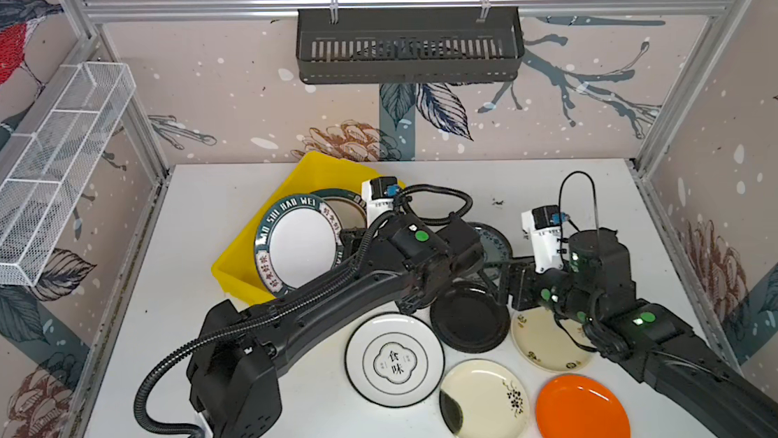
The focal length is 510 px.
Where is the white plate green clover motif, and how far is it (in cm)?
(394, 359), 92.0 cm
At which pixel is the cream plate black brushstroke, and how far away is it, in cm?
(484, 404), 86.6 cm
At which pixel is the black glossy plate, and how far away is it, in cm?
(470, 315), 96.5 cm
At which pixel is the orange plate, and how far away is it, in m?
(587, 423), 0.838 m
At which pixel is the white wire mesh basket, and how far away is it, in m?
(62, 133), 0.872 m
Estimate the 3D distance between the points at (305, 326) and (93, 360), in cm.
70.6
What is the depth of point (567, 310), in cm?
66.9
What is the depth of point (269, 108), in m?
1.18
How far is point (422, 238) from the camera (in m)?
0.58
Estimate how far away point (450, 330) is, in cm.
95.0
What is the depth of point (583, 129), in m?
1.23
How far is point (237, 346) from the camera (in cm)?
54.2
